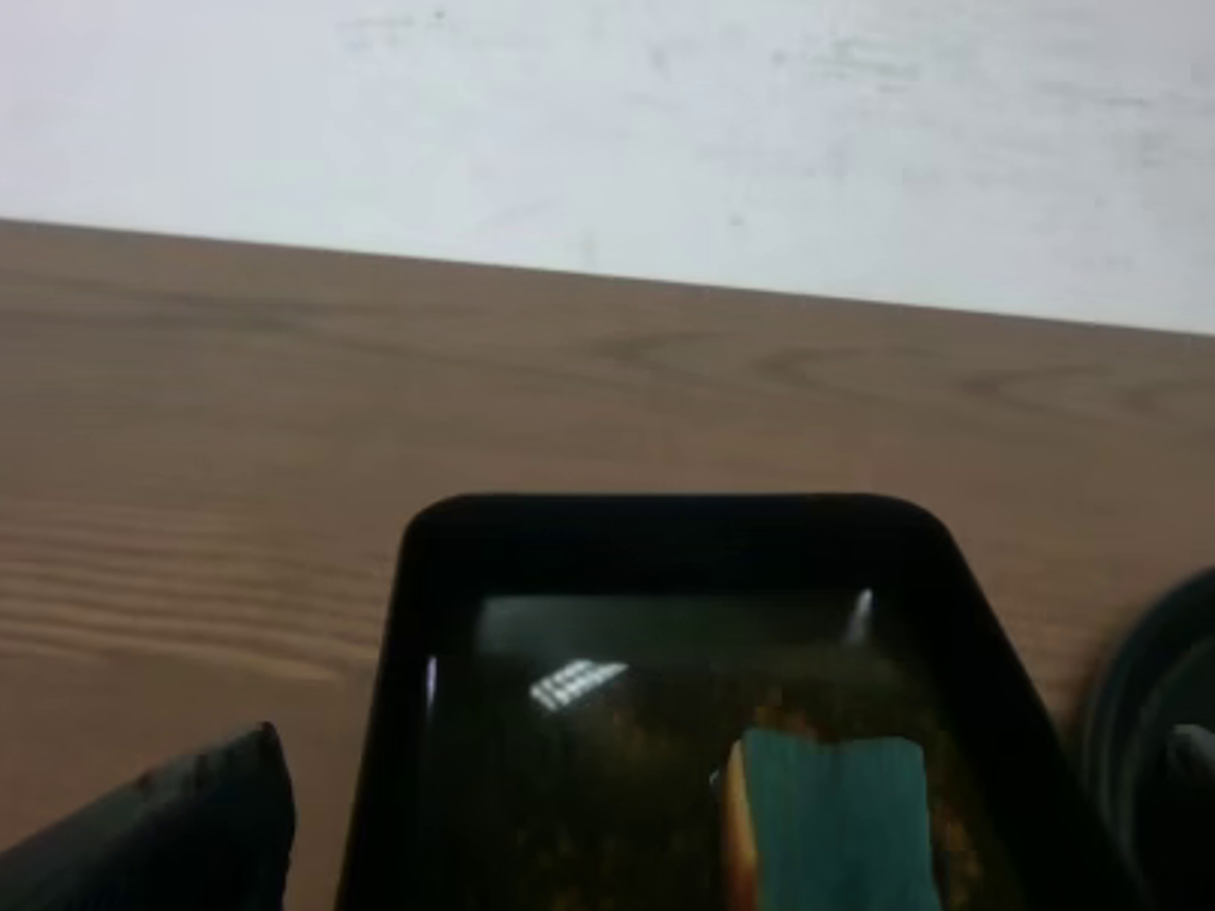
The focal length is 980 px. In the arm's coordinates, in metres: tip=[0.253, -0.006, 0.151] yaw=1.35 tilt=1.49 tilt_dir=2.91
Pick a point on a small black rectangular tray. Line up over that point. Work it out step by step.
Small black rectangular tray: at (648, 596)
Where the gripper would land: below the picture
Gap right in the picture ~ -0.008 m
Gap up in the picture ~ 0.209 m
Picture right, in the arm's axes = (cos(yaw), sin(yaw)) = (cos(1.35), sin(1.35)) = (0.219, 0.976)
Picture up, in the arm's axes = (-sin(yaw), cos(yaw)) = (-0.976, 0.219)
Move = gap right * picture right + gap up * picture up = -0.008 * (0.219, 0.976) + 0.209 * (-0.976, 0.219) = (-0.206, 0.038) m
Goal = tip + move = (0.253, -0.006) + (-0.206, 0.038) = (0.047, 0.032) m
Distance to move = sqrt((-0.206)**2 + 0.038**2) = 0.209 m
Lined up to begin with (within 0.02 m)? 0.209 >= 0.02, so no
